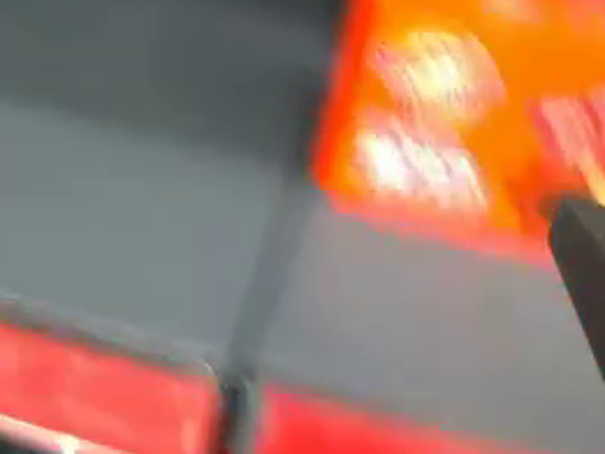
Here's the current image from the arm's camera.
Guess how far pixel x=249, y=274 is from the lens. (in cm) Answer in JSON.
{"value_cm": 26.9}
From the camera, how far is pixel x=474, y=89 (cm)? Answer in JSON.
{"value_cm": 25.9}
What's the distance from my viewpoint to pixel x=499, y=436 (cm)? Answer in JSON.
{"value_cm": 23.3}
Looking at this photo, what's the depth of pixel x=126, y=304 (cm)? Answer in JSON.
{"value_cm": 24.8}
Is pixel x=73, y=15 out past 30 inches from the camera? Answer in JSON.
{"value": false}
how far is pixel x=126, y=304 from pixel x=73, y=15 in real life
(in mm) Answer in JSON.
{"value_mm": 209}
